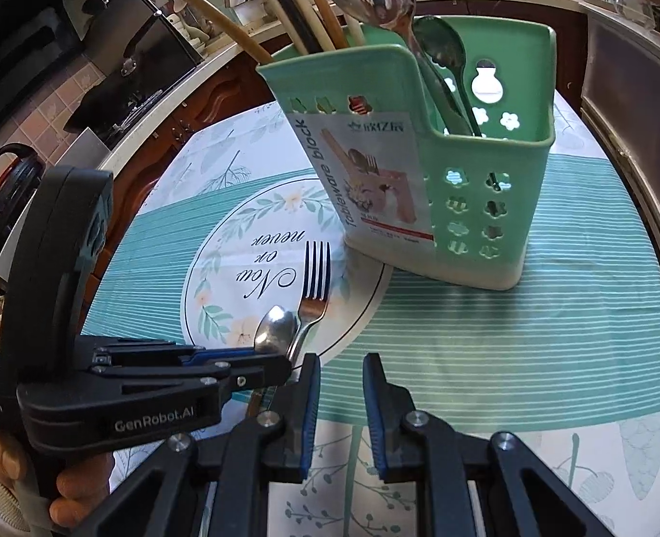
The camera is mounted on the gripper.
| point-to-point distance the spot at pixel column 439, row 187–the spot at pixel column 578, row 335 (centimeters) | 12 |
| distance from the spot at pixel column 365, row 48 to the spot at pixel column 377, row 516 (centimeters) | 21 |
| the spot at pixel column 166, row 305 depth value (centimeters) | 26 |
| more distant of the spot at pixel column 208, row 79 / the spot at pixel column 381, row 31 | spot at pixel column 208, row 79 |
| depth at the spot at pixel column 377, row 516 (centimeters) | 11 |
